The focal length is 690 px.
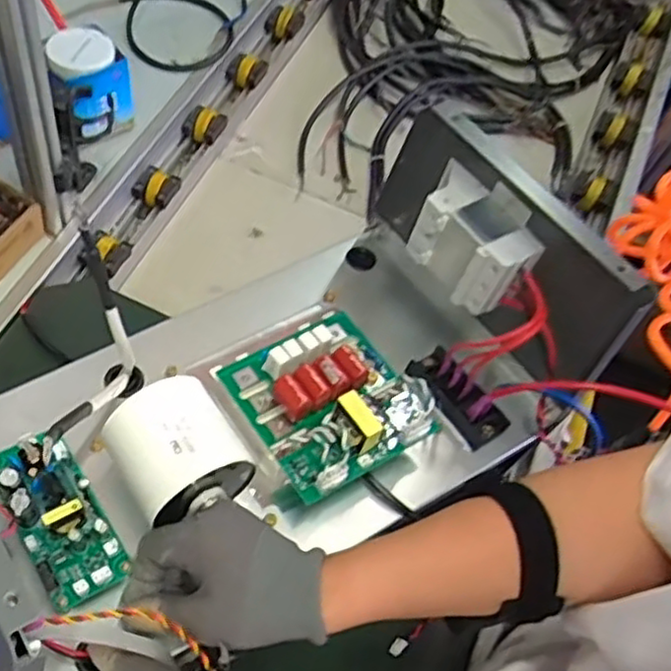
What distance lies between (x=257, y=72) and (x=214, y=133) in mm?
171

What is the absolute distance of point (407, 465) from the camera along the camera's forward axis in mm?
528

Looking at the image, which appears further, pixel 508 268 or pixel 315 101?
pixel 315 101

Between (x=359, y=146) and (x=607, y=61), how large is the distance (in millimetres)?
566

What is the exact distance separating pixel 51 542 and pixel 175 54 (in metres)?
0.935

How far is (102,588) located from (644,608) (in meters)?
0.298

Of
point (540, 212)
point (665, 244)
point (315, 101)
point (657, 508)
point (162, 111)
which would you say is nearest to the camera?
point (657, 508)

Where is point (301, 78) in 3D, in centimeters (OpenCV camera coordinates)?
(-7.5, -44.2, 130.1)

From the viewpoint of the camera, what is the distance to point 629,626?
1.177 ft

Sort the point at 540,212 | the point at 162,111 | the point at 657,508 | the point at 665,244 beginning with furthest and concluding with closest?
the point at 162,111
the point at 665,244
the point at 540,212
the point at 657,508

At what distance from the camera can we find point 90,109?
910 millimetres

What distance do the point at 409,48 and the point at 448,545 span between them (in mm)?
1178

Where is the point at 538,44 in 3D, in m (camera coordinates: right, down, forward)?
(0.363, -0.539, 1.508)

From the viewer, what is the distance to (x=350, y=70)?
4.469 feet

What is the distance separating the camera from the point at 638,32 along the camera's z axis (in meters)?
1.523

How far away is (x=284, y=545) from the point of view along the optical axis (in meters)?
0.421

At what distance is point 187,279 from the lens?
0.971m

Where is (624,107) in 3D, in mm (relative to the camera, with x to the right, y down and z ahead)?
(471, -374, 1364)

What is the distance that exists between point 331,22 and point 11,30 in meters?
0.853

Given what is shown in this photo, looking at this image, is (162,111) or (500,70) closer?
(162,111)

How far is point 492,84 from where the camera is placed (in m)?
1.362

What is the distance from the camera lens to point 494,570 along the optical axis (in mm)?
400

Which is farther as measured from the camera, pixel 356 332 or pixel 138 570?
pixel 356 332
